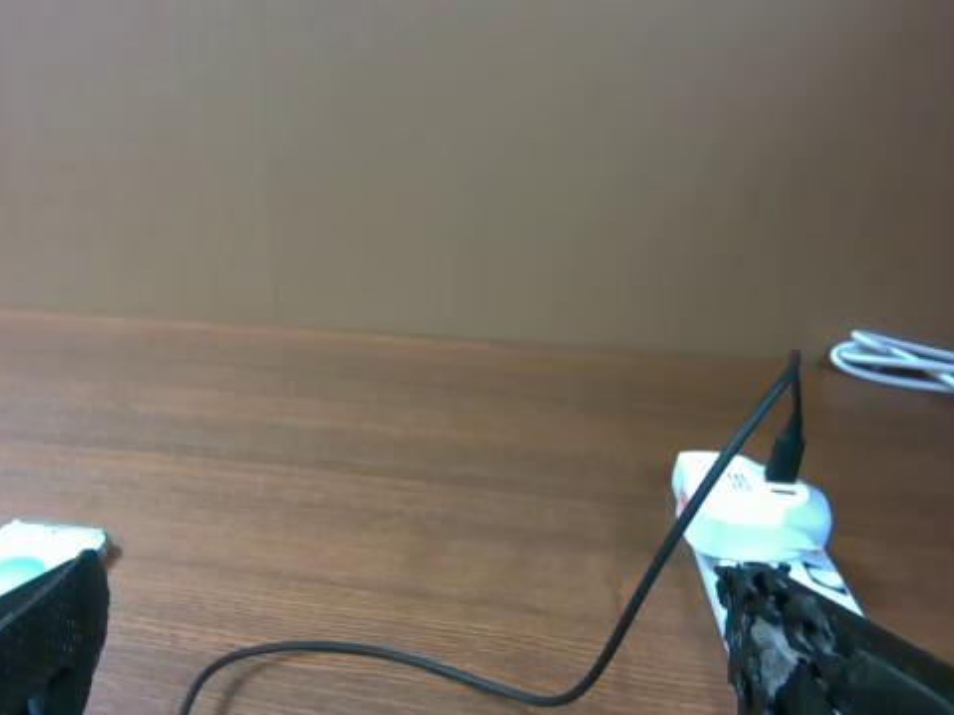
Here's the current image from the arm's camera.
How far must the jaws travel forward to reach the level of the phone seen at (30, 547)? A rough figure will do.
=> approximately 8 inches
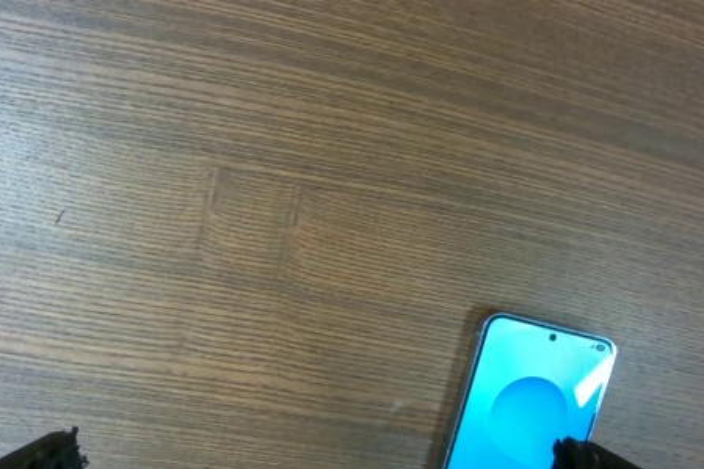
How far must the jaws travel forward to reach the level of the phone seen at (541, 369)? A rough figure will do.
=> approximately 5 inches
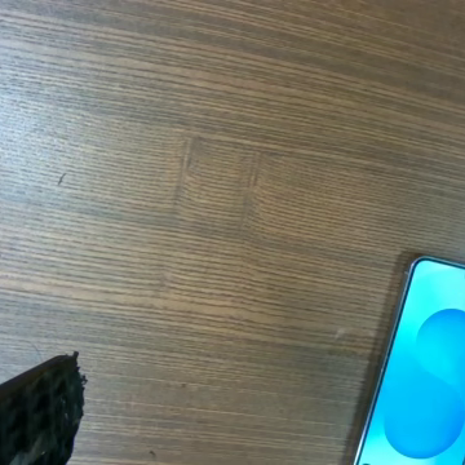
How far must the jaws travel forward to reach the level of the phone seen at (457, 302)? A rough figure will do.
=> approximately 5 inches
